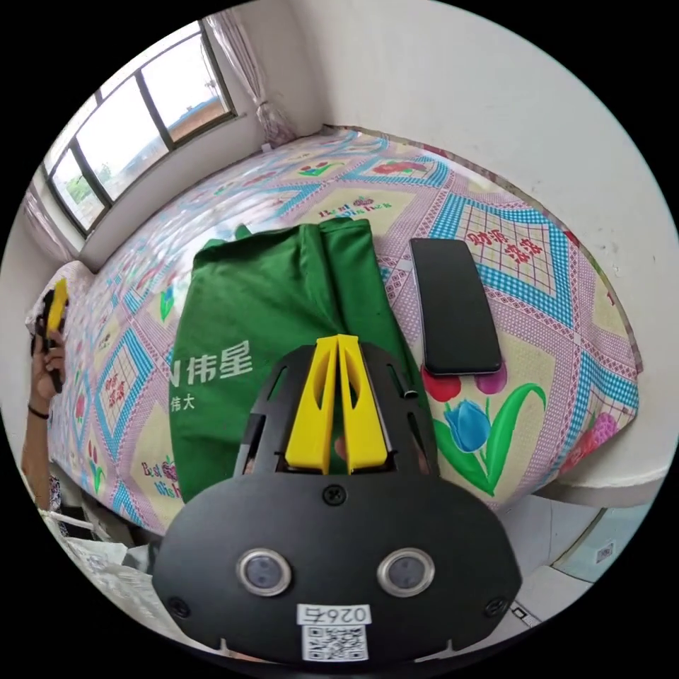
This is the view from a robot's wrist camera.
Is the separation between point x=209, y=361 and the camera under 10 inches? Yes
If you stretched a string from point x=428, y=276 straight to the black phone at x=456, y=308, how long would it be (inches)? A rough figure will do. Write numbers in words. Two inches
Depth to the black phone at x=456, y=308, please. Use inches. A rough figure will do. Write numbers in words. Seven inches
